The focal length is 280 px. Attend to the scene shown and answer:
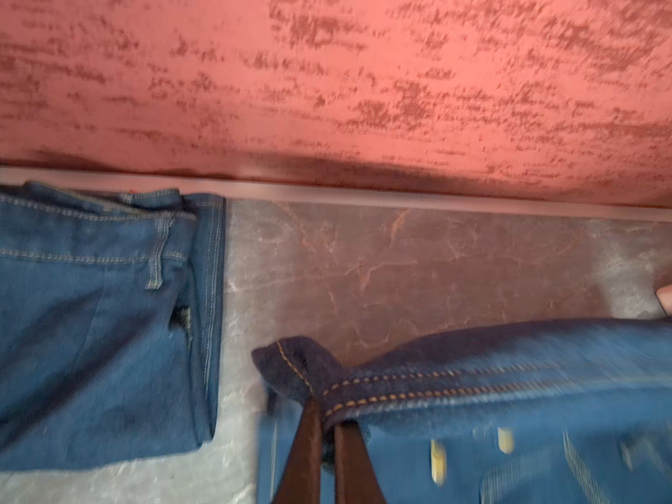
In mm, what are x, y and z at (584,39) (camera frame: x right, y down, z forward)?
(165, -132, 192)

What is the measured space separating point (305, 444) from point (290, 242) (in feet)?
0.810

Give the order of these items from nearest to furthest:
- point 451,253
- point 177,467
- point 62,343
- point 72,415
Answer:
1. point 72,415
2. point 62,343
3. point 177,467
4. point 451,253

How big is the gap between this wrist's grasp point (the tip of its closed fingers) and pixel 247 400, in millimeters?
196

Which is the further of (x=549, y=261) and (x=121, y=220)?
(x=549, y=261)

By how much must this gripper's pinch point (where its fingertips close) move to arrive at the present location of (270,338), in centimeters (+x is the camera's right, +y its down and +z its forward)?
(-6.1, 2.9, 18.2)

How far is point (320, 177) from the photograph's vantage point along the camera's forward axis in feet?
1.119

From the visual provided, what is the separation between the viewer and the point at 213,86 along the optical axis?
216mm

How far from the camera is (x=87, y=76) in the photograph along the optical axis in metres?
0.203

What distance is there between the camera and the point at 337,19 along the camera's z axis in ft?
0.571

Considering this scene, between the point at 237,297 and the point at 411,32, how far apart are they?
249 millimetres

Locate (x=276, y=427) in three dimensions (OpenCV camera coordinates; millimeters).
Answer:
(-53, 147, 254)

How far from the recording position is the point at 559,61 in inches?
8.13

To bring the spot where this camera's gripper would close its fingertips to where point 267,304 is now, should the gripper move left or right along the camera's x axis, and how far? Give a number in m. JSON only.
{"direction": "left", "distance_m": 0.066}

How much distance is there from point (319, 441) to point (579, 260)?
43.7 centimetres

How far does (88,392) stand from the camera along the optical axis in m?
0.189

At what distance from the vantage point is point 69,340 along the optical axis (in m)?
0.209

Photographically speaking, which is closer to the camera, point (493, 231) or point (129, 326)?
point (129, 326)

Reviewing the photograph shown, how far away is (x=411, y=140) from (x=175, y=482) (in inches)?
13.89

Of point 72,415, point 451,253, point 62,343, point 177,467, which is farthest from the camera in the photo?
point 451,253

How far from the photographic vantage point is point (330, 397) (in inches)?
3.32

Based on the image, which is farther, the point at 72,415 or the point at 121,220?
the point at 121,220

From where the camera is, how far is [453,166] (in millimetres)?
327

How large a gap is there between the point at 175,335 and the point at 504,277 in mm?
354

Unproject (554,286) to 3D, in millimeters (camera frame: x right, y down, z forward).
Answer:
(267, 39, 356)

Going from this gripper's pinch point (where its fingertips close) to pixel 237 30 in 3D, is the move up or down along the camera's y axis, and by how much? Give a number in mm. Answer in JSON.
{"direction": "up", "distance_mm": 182}

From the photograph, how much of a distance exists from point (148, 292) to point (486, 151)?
0.343 metres
